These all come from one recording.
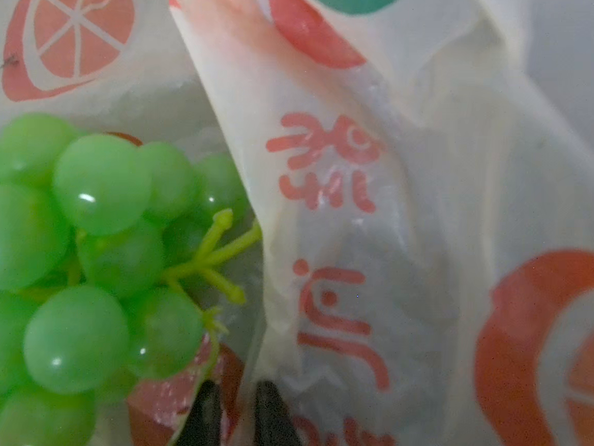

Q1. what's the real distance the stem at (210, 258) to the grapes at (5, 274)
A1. 49 millimetres

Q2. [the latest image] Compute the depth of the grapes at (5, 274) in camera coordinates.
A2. 68 millimetres

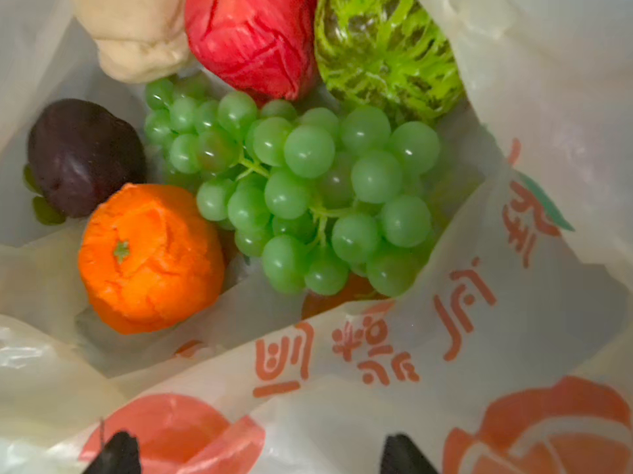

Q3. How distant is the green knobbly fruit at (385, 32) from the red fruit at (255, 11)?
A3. 52 millimetres

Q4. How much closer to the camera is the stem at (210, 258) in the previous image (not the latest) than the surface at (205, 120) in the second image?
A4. 90 millimetres

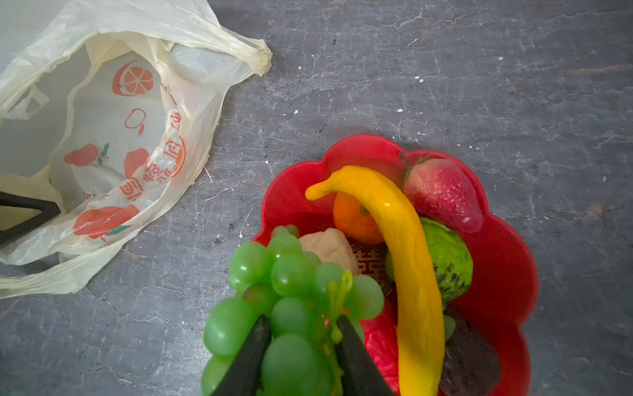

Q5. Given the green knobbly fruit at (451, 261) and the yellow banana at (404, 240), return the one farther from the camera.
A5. the green knobbly fruit

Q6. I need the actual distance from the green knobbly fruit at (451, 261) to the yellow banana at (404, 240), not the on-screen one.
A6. 59 millimetres

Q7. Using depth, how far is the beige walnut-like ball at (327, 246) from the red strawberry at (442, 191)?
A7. 108 millimetres

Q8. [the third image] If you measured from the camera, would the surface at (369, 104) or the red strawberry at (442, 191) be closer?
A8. the red strawberry at (442, 191)

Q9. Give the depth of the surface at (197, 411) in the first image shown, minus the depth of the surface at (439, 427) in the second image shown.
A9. -50 millimetres

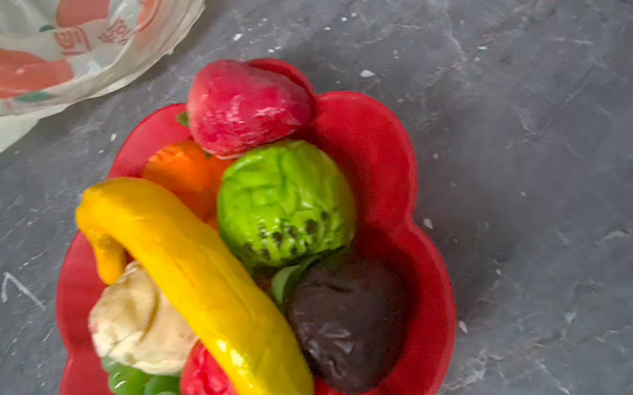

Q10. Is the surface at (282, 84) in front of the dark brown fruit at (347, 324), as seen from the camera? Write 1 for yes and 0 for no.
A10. 0

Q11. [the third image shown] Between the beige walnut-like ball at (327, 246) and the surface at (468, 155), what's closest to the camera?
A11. the beige walnut-like ball at (327, 246)

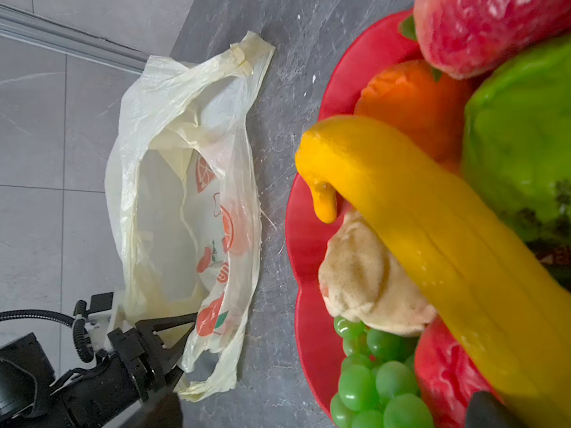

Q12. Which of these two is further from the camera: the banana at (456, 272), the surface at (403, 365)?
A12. the surface at (403, 365)

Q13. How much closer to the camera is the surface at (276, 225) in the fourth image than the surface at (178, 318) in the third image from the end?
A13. 41 millimetres

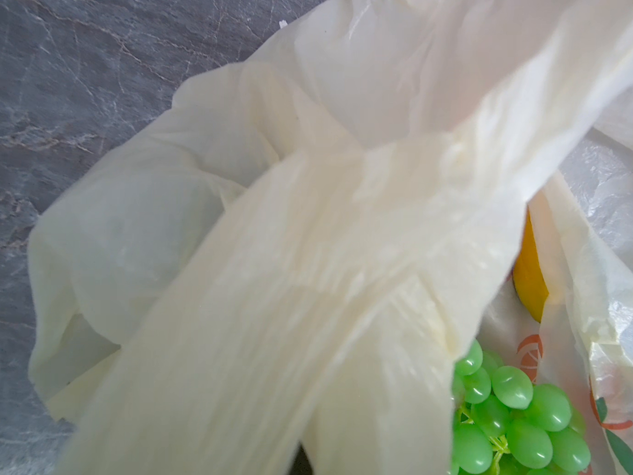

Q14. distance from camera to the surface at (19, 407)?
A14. 115 millimetres

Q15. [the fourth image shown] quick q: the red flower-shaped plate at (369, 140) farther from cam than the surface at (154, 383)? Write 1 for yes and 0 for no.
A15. 0

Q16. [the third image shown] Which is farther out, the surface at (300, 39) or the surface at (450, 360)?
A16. the surface at (300, 39)

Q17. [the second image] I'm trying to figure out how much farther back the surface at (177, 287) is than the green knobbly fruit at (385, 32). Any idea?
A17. 30 millimetres

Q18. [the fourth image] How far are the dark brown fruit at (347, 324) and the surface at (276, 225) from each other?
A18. 58 millimetres

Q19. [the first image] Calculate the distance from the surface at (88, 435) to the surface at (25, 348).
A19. 26 millimetres

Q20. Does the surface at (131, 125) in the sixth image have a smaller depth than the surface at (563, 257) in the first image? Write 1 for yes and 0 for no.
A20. 0

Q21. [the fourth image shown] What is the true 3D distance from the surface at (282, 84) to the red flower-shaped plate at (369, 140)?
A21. 53 millimetres

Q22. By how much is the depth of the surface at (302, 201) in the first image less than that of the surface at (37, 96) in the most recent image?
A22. 38 millimetres

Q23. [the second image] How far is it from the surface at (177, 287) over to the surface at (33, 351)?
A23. 62 millimetres

